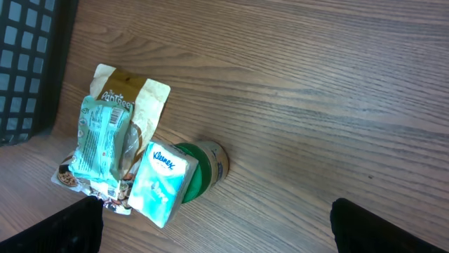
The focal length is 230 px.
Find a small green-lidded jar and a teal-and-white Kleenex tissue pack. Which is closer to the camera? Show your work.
Small green-lidded jar: at (206, 151), depth ≈ 27.1 cm
Teal-and-white Kleenex tissue pack: at (167, 167), depth ≈ 22.3 cm
Comparison: 22.3 < 27.1
Closer: teal-and-white Kleenex tissue pack
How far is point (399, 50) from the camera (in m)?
0.24
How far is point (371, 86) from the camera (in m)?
0.25
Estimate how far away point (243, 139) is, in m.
0.31
